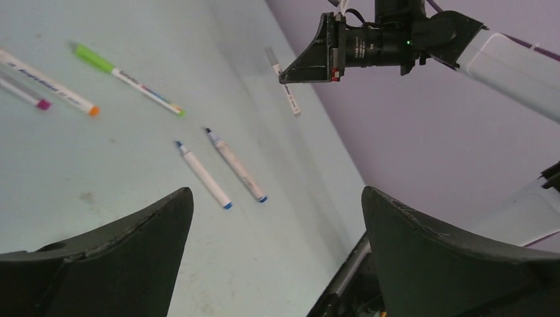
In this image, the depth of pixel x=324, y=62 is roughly 44 centimetres.
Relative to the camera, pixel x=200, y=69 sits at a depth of 47 centimetres.
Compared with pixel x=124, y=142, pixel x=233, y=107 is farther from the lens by 17 centimetres.
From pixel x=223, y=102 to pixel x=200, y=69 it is 7 centimetres.
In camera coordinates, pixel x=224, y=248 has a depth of 36 centimetres.
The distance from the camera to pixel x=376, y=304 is 48 centimetres.
